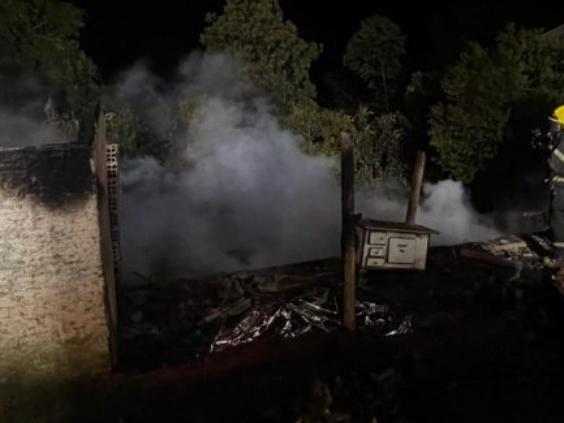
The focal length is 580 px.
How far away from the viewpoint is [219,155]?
56.3ft

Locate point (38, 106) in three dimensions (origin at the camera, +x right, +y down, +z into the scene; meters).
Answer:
(-6.06, -2.68, 14.96)

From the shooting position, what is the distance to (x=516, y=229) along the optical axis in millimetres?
13272

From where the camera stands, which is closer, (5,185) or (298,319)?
(5,185)

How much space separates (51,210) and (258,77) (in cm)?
1218

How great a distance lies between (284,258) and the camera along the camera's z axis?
40.0ft

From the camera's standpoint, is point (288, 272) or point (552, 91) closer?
point (288, 272)

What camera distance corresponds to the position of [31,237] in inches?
259

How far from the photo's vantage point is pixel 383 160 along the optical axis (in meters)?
18.2

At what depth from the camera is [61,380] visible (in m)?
7.02

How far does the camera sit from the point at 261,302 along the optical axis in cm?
888

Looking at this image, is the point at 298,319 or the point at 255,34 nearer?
the point at 298,319

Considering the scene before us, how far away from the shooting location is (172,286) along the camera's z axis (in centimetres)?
922

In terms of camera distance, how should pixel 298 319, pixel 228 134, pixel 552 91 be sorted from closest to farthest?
1. pixel 298 319
2. pixel 552 91
3. pixel 228 134

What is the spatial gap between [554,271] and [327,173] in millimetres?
8419

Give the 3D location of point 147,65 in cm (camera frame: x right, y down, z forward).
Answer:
(-645, -710, 2827)

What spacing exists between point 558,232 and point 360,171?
28.2ft

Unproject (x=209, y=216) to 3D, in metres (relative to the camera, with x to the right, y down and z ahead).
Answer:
(-1.73, 0.10, 14.28)

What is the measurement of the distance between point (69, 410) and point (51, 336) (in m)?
0.86

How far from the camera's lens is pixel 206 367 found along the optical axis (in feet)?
25.0

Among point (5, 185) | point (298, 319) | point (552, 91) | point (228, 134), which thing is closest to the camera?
point (5, 185)

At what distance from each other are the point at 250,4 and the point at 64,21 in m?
5.33

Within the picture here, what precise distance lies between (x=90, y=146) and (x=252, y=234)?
7.01 meters
